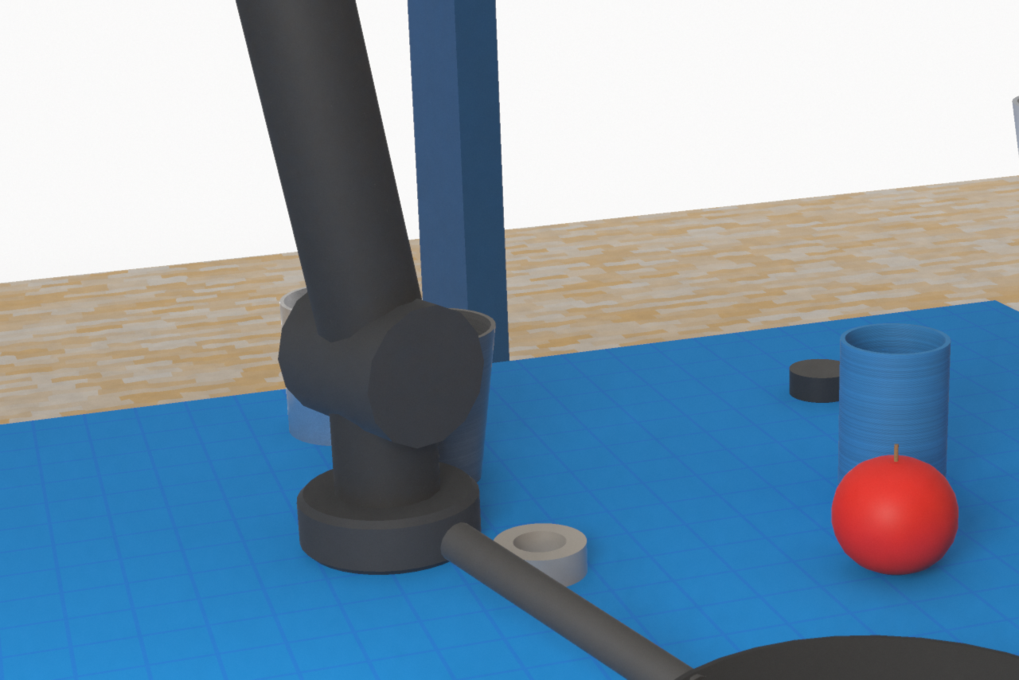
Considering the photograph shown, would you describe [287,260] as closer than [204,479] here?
No

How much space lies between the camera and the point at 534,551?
113.9 centimetres

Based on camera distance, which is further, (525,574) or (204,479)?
(204,479)

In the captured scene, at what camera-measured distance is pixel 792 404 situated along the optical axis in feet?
4.58

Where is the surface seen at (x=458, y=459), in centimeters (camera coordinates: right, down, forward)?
(-3.3, 7.9, 124.6)

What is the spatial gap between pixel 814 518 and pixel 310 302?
13.60 inches

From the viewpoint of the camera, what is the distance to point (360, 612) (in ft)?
3.54

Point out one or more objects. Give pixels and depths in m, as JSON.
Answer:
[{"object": "mug", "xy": [893, 394], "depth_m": 1.163}]

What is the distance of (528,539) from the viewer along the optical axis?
113.5 centimetres

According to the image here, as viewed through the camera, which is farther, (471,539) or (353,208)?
(353,208)

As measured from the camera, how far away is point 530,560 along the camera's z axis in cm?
109.4

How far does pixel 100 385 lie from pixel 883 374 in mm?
3594

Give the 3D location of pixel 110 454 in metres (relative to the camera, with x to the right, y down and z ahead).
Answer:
(-0.285, 0.082, 1.347)

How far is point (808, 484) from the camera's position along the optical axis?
4.078ft

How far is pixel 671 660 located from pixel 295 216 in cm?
35.1

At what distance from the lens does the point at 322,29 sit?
103.1 cm

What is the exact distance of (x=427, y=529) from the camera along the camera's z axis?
3.683 feet

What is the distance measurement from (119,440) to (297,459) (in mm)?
144
